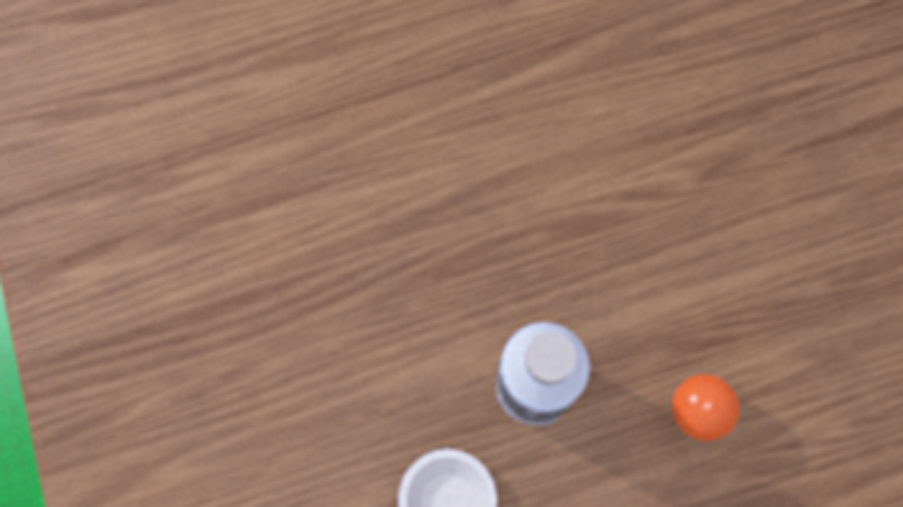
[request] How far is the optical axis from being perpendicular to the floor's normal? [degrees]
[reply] 75
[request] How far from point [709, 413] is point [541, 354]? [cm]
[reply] 13.4
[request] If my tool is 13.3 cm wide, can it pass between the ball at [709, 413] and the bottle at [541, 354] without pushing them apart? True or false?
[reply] false
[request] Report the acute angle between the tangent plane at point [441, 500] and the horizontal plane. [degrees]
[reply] 0
